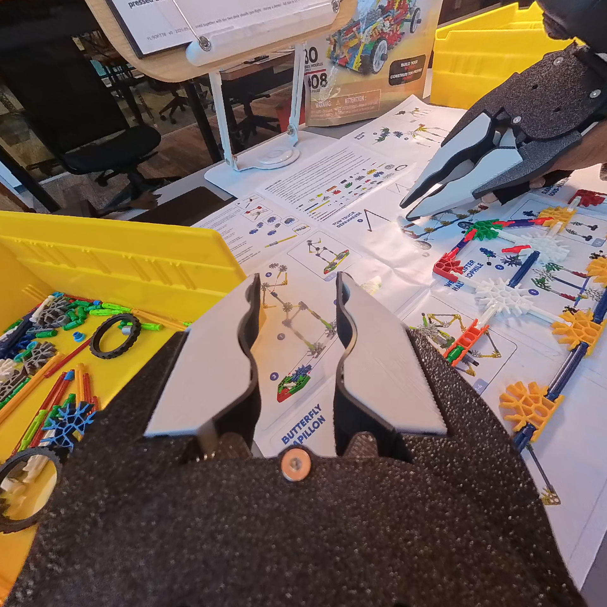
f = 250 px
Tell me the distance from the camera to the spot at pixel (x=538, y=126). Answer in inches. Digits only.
8.1
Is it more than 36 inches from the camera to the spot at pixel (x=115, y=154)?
Yes
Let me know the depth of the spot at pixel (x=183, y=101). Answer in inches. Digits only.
132.3
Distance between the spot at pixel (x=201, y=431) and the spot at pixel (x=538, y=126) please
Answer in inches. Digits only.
12.2
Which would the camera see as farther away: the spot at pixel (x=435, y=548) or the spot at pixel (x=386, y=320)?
spot at pixel (x=386, y=320)
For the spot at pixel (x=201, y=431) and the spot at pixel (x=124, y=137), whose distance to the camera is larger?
spot at pixel (x=124, y=137)
